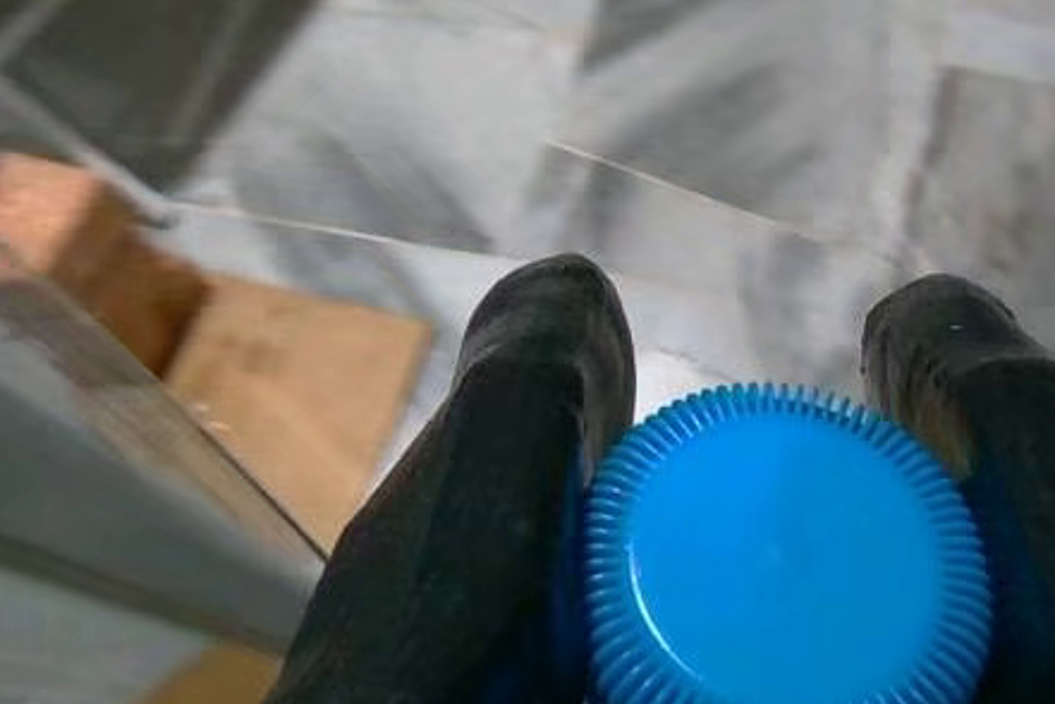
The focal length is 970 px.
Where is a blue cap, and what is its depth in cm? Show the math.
Location: (785, 614)
Edge pixels: (587, 613), (991, 613)
Size in the image = 991 - 587 = 404 px
True size ≈ 2.7 cm
Depth = focal length × true size / size in the image = 970 × 2.7 / 404 = 6.5 cm
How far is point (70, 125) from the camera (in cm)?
97.8
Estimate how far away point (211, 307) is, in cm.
88.9
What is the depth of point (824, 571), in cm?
6.4
